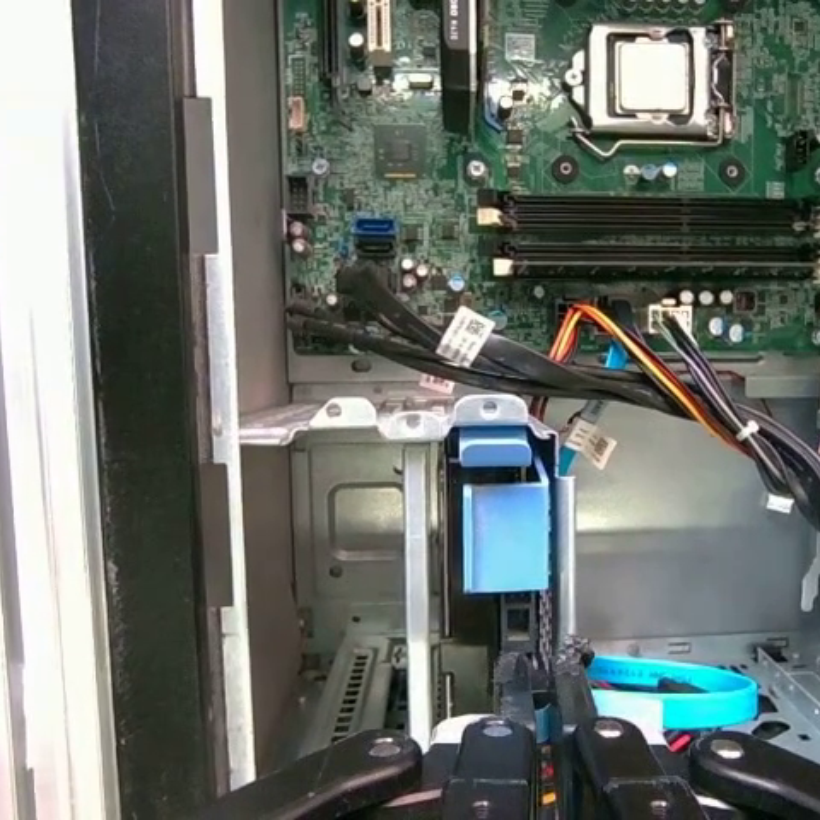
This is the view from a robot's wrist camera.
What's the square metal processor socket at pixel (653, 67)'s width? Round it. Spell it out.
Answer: Three centimetres.
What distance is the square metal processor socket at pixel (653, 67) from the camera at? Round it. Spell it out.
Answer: Twenty-nine centimetres.
